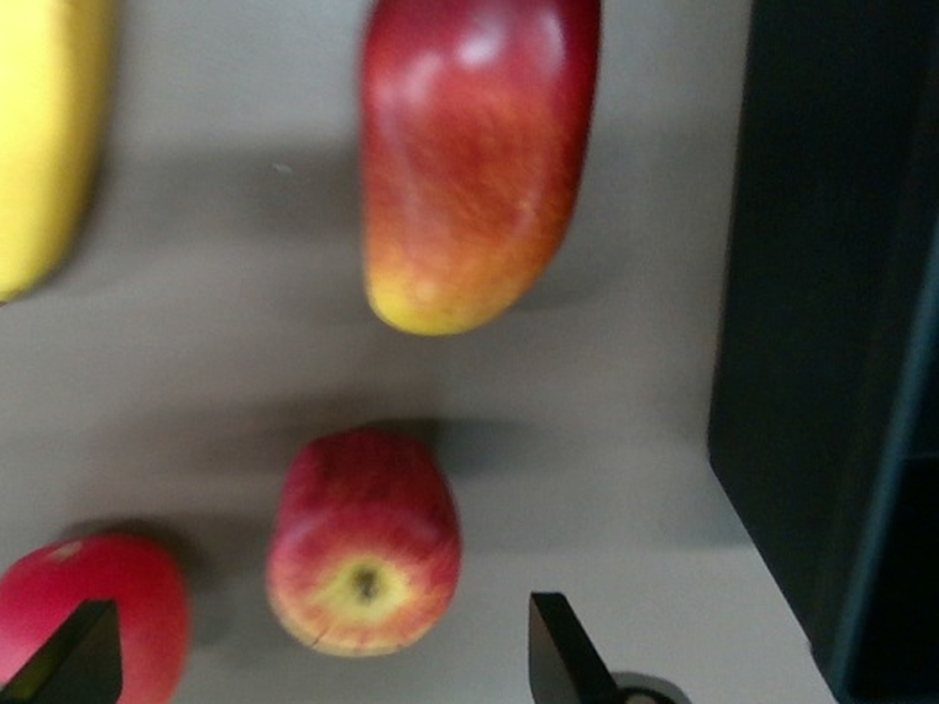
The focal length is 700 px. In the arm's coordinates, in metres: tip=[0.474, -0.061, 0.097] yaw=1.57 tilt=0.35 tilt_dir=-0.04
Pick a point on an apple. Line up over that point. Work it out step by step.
Apple: at (363, 542)
Where the gripper would land: (347, 395)
Error right in the picture ≈ 0.007 m
Error up in the picture ≈ -0.020 m
Picture right, in the arm's axes = (cos(yaw), sin(yaw)) = (cos(1.57), sin(1.57)) = (0.001, 1.000)
Picture up, in the arm's axes = (-sin(yaw), cos(yaw)) = (-1.000, 0.001)
Move = error right × picture right + error up × picture up = 0.007 × (0.001, 1.000) + (-0.020) × (-1.000, 0.001) = (0.020, 0.007) m
Target = tip + move = (0.474, -0.061) + (0.020, 0.007) = (0.494, -0.054) m
Distance to move = √(0.020² + 0.007²) = 0.021 m
Lined up already (within 0.02 m)? 0.021 ≥ 0.02, so no
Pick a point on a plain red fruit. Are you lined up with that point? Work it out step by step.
Plain red fruit: at (152, 606)
Where the gripper would land: (347, 395)
Error right in the picture ≈ -0.073 m
Error up in the picture ≈ -0.068 m
Picture right, in the arm's axes = (cos(yaw), sin(yaw)) = (cos(1.57), sin(1.57)) = (0.001, 1.000)
Picture up, in the arm's axes = (-sin(yaw), cos(yaw)) = (-1.000, 0.001)
Move = error right × picture right + error up × picture up = -0.073 × (0.001, 1.000) + (-0.068) × (-1.000, 0.001) = (0.068, -0.073) m
Target = tip + move = (0.474, -0.061) + (0.068, -0.073) = (0.542, -0.134) m
Distance to move = √(0.068² + (-0.073)²) = 0.100 m
Lined up (within 0.02 m)? 0.100 ≥ 0.02, so no
